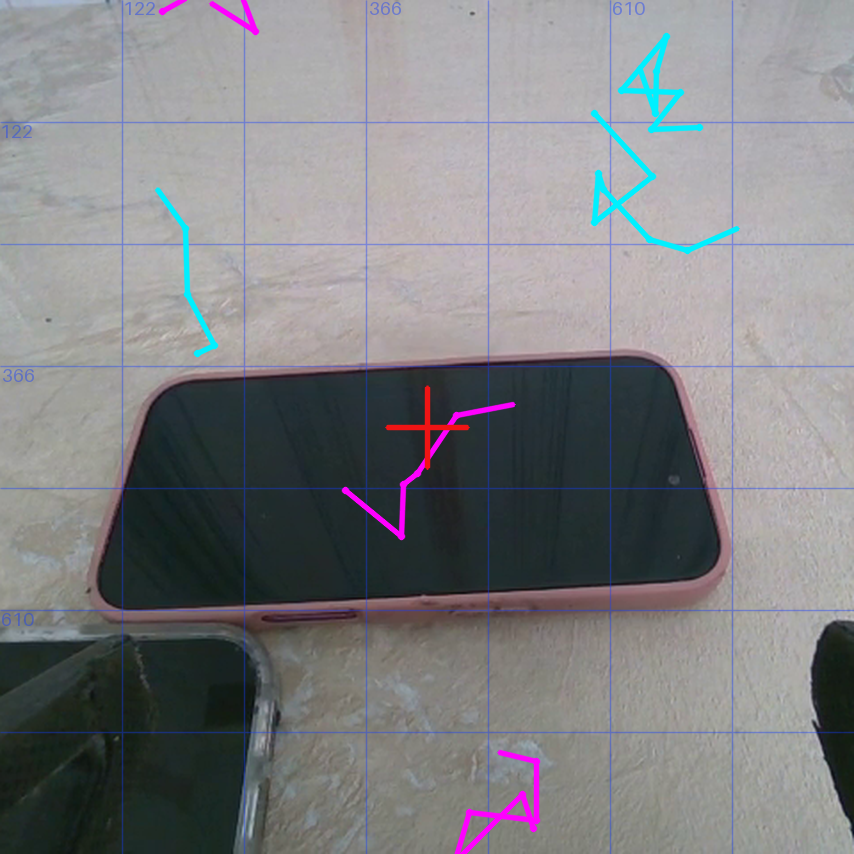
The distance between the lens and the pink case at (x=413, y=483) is 0.173 m.
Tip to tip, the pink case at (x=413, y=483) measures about 0.149 m.
